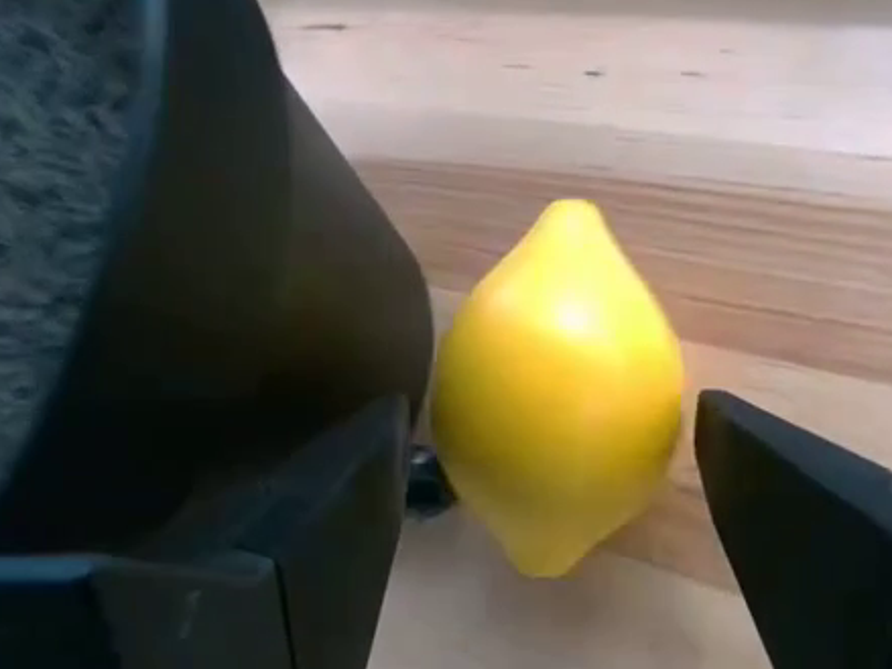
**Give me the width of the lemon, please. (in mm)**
44

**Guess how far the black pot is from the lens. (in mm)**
65

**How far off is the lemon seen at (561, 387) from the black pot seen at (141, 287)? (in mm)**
56

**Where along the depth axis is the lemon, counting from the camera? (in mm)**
97

